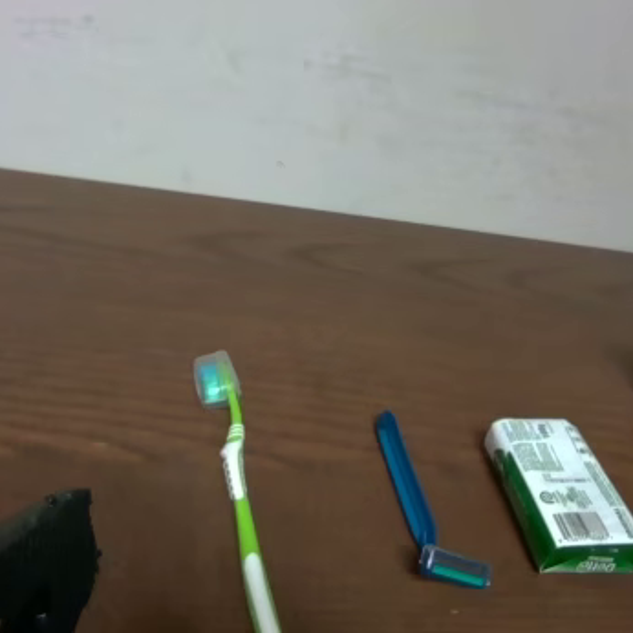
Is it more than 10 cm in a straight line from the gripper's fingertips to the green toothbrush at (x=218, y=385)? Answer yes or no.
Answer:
Yes.
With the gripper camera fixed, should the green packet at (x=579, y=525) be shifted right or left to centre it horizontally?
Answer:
Left.
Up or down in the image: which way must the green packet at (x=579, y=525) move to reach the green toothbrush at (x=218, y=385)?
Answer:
Up.
